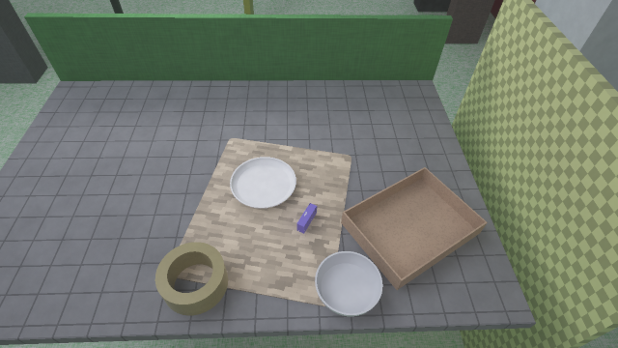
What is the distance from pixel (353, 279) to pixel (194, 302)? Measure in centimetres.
27.7
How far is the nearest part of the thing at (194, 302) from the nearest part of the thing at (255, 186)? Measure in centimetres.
12.3
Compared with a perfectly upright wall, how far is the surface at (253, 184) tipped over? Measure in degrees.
90
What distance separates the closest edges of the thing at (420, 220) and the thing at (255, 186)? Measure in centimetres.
12.0
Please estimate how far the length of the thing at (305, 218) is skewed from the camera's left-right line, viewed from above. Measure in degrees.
63
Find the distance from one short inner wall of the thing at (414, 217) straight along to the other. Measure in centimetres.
21.9
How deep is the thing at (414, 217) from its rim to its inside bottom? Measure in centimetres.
3.6
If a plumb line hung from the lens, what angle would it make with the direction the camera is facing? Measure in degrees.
41
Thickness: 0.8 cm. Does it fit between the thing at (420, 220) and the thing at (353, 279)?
Yes
